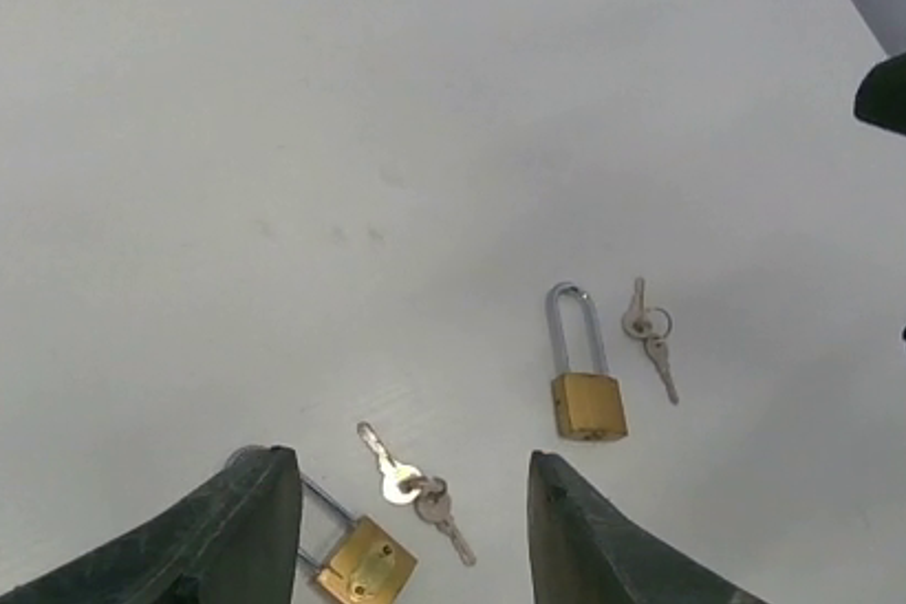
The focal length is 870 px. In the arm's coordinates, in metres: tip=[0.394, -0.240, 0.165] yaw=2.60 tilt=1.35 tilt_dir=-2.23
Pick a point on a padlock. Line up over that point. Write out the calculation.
Padlock: at (587, 395)
Spot straight below the gripper: (209, 600)
Error right in the picture ≈ 0.144 m
Error up in the picture ≈ 0.095 m
Picture right, in the arm's axes = (cos(yaw), sin(yaw)) = (cos(2.60), sin(2.60)) = (-0.857, 0.516)
Picture up, in the arm's axes = (-sin(yaw), cos(yaw)) = (-0.516, -0.857)
Move = error right · picture right + error up · picture up = 0.144 · (-0.857, 0.516) + 0.095 · (-0.516, -0.857) = (-0.172, -0.007) m
Goal = tip + move = (0.394, -0.240) + (-0.172, -0.007) = (0.222, -0.247) m
Distance to move = √((-0.172)² + (-0.007)²) = 0.172 m
Lined up to begin with (within 0.02 m)? 0.172 ≥ 0.02, so no
